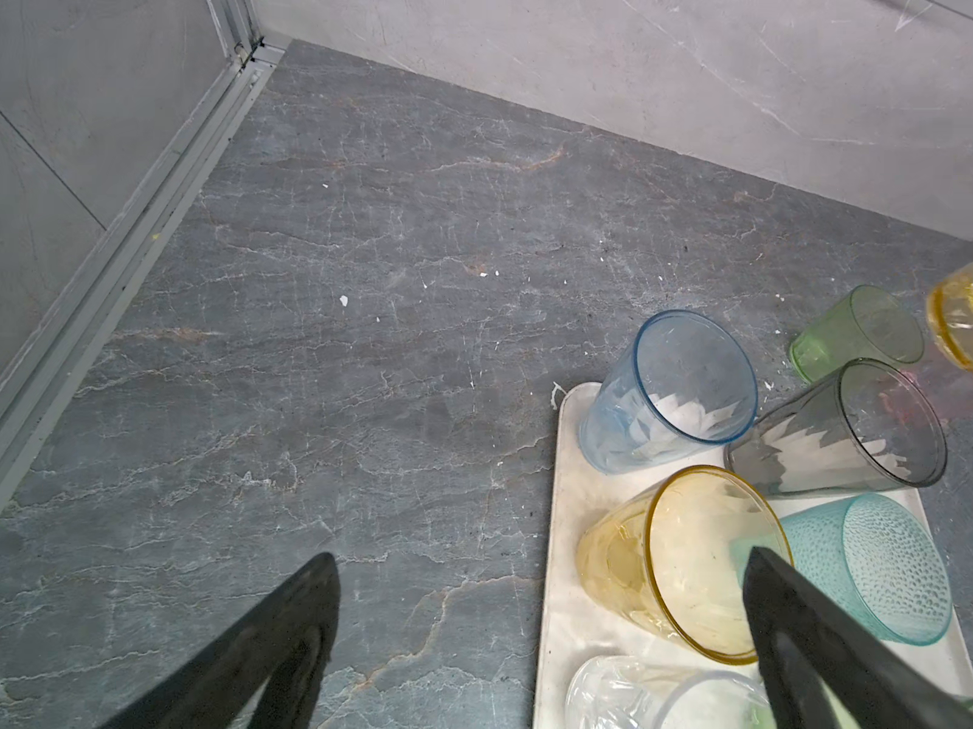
TCP correction for the tray at 582,631 = Right: 3.1 cm, down: 22.0 cm.
fingertip advance needed to reach the tray at 582,631 = 11.7 cm.
